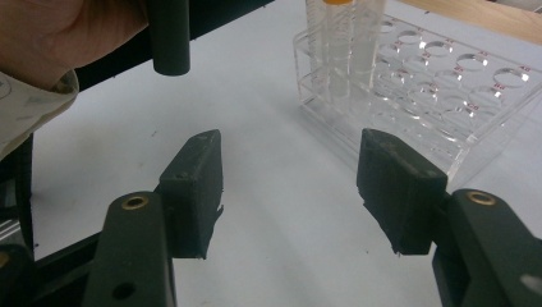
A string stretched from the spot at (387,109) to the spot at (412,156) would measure 10.9 cm.
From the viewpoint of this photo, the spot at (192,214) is 7.5 cm away.
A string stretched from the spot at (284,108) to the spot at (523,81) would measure 18.3 cm.
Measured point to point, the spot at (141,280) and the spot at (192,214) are 2.6 cm apart.
